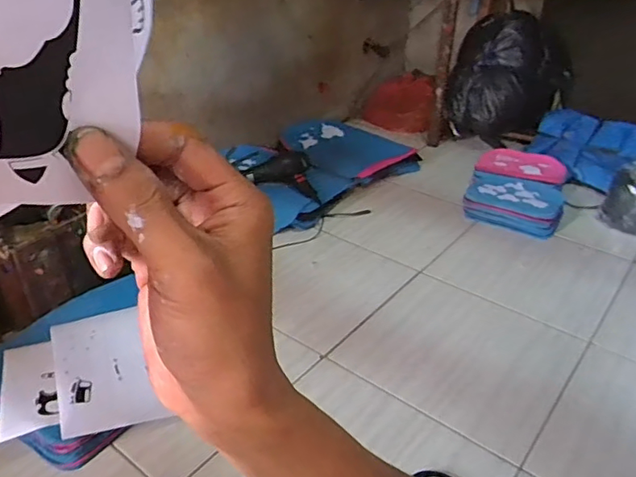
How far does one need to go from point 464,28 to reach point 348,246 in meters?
1.114

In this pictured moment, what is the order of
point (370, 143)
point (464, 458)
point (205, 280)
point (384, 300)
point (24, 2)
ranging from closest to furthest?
point (24, 2) < point (205, 280) < point (464, 458) < point (384, 300) < point (370, 143)

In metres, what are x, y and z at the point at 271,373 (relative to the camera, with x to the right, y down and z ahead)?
(-0.020, 0.059, 0.236)

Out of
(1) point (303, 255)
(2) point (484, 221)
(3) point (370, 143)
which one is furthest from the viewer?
(3) point (370, 143)

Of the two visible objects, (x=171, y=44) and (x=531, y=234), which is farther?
(x=171, y=44)

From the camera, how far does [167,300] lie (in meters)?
0.201

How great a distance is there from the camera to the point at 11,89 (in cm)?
17.1

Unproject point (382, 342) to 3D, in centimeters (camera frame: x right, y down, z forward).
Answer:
(12.8, 20.7, 109.9)

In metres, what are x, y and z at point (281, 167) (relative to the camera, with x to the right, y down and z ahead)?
(-0.109, -0.211, 1.632)

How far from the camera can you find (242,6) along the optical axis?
1.753 m

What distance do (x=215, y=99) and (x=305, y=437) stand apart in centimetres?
167.6

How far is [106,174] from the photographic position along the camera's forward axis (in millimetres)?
194

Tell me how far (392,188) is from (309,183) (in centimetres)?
31.4

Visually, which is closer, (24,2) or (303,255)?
(24,2)

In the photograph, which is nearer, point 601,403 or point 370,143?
point 601,403

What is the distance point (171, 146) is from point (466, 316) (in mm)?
1086

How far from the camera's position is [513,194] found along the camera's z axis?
5.003 feet

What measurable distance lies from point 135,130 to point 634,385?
1114 mm

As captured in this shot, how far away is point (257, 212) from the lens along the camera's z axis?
0.748 ft

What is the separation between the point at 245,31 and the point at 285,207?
0.668 meters

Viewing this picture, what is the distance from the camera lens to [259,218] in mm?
229

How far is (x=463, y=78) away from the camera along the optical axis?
2024mm

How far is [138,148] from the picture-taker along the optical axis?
21.4cm
